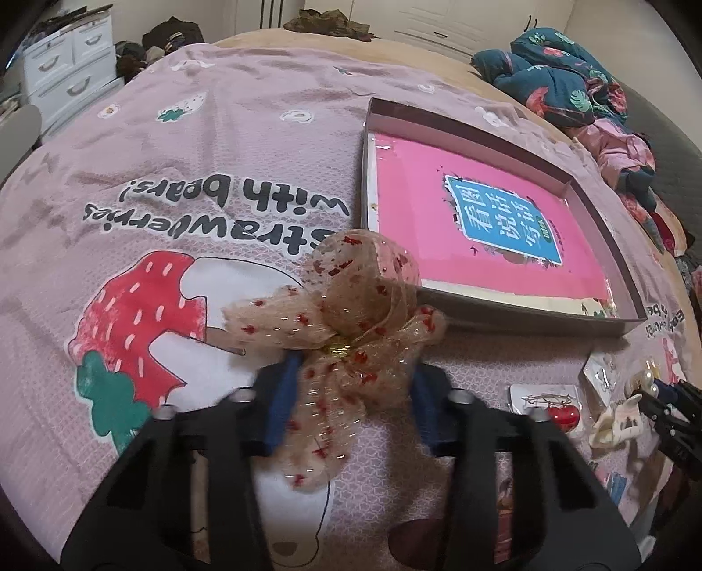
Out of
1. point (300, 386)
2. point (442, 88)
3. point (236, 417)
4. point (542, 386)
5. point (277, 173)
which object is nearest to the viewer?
point (236, 417)

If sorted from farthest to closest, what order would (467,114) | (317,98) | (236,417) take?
(467,114) → (317,98) → (236,417)

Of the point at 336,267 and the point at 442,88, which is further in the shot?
the point at 442,88

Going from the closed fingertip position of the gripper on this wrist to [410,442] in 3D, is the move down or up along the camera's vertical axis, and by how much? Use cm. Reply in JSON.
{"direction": "down", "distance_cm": 3.9}

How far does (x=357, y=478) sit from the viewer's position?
0.092 meters

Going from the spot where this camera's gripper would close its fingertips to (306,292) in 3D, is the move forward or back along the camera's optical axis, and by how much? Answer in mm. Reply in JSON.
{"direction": "back", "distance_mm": 21}

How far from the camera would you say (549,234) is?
22.1 centimetres

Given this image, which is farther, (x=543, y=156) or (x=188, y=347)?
(x=543, y=156)

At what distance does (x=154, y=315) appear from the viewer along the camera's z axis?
11.2 centimetres

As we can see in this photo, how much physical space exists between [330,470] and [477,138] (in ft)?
1.081

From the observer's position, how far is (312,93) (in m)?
0.262

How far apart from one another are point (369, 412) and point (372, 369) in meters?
0.027

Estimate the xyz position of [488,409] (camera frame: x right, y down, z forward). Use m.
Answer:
(0.044, 0.041, 0.071)

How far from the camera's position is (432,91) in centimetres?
36.9

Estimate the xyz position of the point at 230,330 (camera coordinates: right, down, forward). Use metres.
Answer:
(-0.051, 0.021, 0.106)

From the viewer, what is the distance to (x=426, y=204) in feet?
0.658

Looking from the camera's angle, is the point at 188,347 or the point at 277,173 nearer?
the point at 188,347

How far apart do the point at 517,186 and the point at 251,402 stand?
33.1 centimetres

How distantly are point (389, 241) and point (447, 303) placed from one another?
0.038 metres

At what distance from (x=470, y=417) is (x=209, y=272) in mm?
139

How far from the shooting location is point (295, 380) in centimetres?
9.5

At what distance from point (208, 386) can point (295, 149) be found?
187 millimetres

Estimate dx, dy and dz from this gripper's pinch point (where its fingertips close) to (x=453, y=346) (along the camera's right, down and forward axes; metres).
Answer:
(0.057, 0.002, 0.008)

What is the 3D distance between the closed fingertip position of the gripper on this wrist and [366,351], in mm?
30

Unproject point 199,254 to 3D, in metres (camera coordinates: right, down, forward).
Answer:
(-0.088, -0.015, 0.139)

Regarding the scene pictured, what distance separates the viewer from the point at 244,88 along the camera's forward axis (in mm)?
261

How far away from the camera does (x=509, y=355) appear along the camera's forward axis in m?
0.141
